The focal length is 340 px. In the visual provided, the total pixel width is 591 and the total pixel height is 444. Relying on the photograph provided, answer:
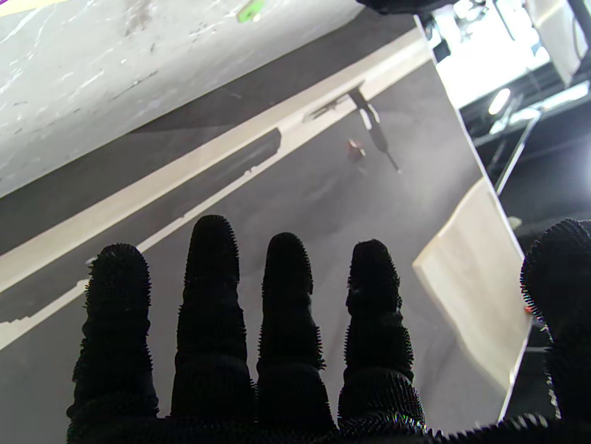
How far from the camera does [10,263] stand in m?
0.43

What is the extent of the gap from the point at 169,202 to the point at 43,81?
1.000 feet

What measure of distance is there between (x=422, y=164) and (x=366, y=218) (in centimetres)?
28.6

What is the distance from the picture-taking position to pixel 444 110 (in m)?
1.08

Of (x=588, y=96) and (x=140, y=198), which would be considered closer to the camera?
(x=140, y=198)

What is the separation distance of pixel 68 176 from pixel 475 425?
3.693 ft

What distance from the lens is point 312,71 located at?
0.82 metres

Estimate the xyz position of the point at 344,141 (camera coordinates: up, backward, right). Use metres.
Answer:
(0.198, -0.836, 0.120)

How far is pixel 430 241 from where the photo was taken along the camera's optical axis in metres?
0.95

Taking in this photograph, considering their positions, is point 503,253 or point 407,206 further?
point 503,253

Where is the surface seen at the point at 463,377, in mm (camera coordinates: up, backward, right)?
(-427, -930, 462)

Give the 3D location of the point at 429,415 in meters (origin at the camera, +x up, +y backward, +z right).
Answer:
(-0.478, -0.829, 0.330)

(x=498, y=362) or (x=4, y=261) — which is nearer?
(x=4, y=261)

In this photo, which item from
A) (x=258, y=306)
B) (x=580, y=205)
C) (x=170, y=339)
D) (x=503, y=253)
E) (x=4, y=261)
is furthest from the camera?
(x=580, y=205)

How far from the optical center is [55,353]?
44.5cm

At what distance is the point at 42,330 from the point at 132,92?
340 millimetres

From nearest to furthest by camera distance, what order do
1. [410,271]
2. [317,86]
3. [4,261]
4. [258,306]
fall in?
[4,261], [258,306], [317,86], [410,271]

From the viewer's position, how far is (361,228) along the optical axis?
818mm

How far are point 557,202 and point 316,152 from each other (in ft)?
11.92

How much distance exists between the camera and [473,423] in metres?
0.92

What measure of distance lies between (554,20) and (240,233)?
10.129 feet

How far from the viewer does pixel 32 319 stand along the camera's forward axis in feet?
1.43

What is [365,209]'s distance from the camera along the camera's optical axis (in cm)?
83.5
